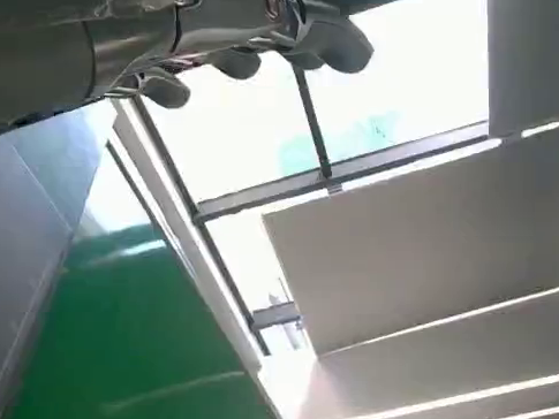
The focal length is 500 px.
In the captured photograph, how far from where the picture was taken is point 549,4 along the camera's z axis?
7.031 ft

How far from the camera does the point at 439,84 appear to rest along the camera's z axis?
7.832ft

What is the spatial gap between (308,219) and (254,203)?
295 mm

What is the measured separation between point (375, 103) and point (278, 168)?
56.1cm

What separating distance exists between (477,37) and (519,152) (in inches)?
24.64

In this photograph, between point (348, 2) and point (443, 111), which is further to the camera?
point (443, 111)

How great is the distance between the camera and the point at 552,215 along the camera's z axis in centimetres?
277.1

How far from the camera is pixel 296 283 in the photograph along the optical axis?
2.721m

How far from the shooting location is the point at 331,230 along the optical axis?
8.454 feet

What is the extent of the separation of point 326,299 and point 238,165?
923 millimetres

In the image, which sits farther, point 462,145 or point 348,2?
point 462,145

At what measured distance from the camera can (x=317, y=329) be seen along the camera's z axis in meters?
2.922

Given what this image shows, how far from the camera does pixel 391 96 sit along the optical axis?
2.384 m

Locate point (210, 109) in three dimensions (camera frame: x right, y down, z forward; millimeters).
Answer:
(-324, -464, 2303)

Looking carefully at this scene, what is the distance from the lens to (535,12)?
7.083 feet

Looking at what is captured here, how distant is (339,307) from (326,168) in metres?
0.856

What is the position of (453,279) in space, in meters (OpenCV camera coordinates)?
(0.976, 0.393, 2.891)

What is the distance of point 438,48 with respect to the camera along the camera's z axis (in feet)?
7.455

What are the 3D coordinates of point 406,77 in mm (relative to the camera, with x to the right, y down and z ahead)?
(582, -611, 2340)

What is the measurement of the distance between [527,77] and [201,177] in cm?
159.2
